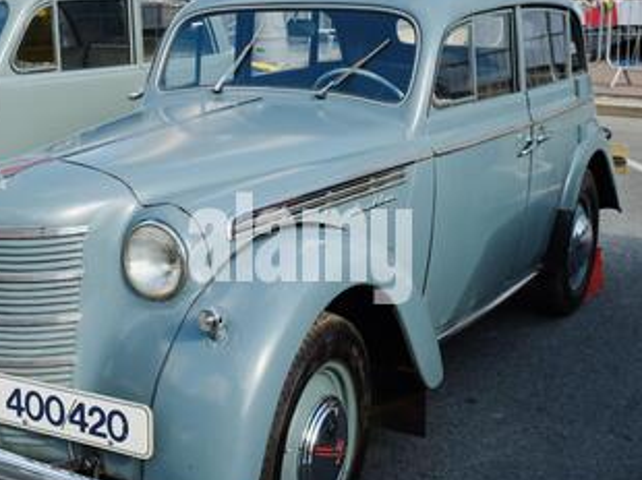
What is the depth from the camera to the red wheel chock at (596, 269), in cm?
573.8
